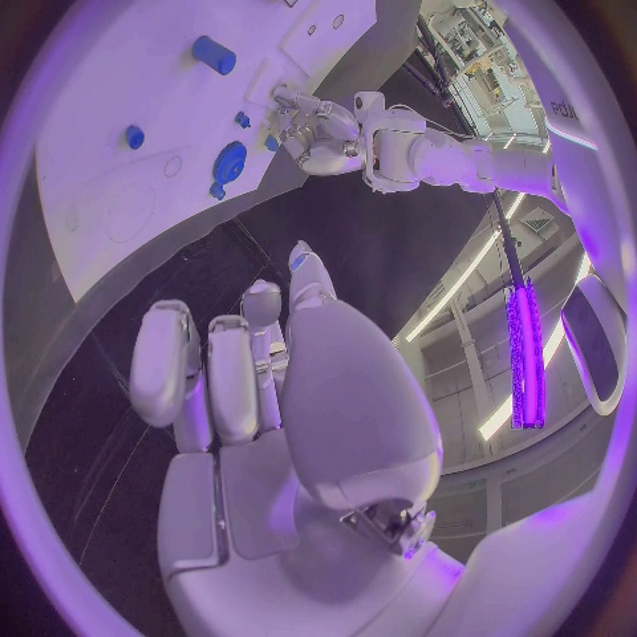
Find the distance between pixel (344, 239) and the camera. 1021 millimetres.
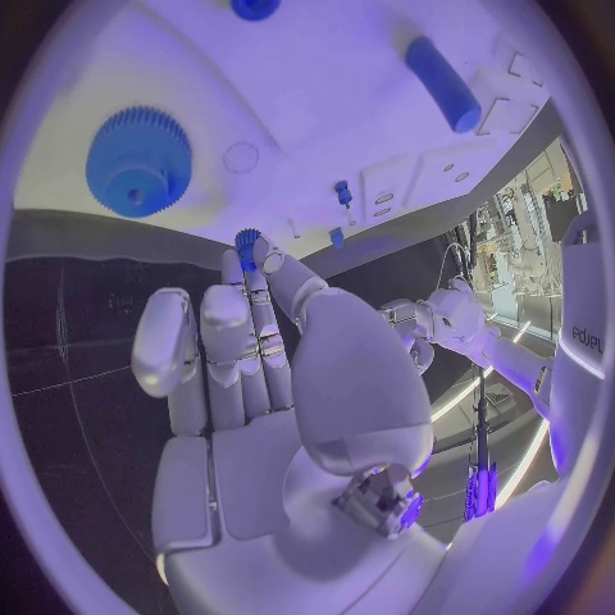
Find the distance between pixel (308, 231) and the camera. 237 millimetres.
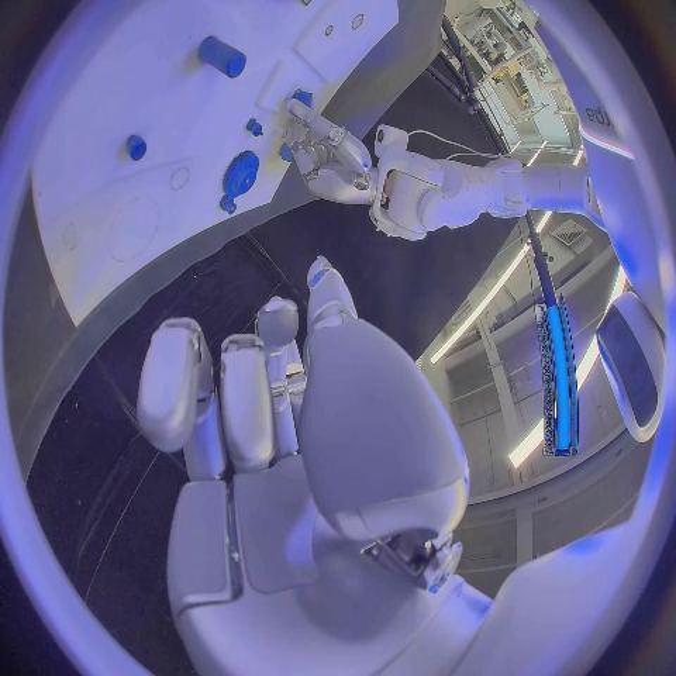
Find the distance between pixel (449, 244) and the camera. 1024 millimetres.
